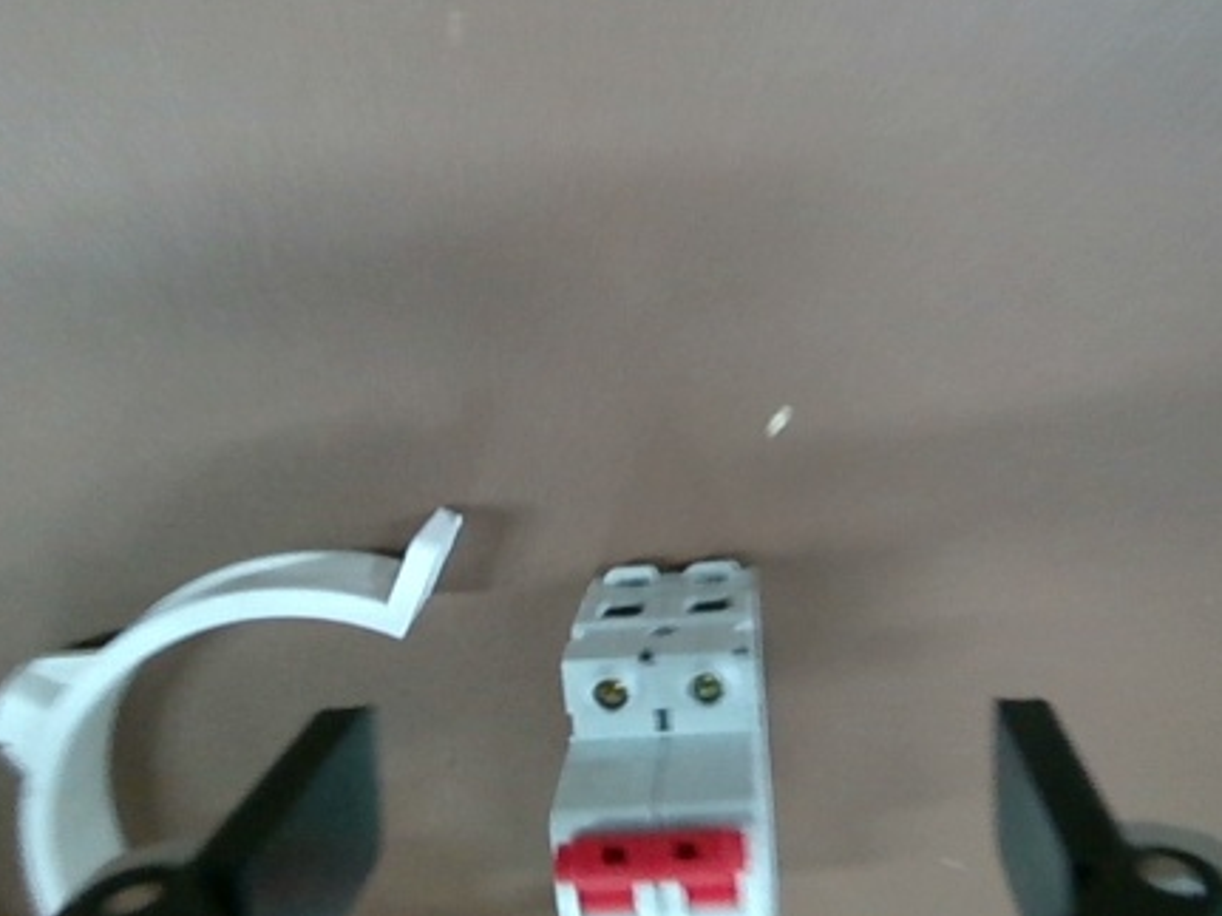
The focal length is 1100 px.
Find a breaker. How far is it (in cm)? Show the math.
Location: (664, 906)
Edges: (557, 789), (769, 780)
Size in pixels = √((769 − 557)² + (789 − 780)²) = 212 px
Physical size ≈ 3.7 cm
Distance = focal length × physical size / size in pixels = 1100 × 3.7 / 212 = 19.2 cm
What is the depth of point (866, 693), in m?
0.24
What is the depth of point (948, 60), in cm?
21.7
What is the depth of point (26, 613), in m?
0.24
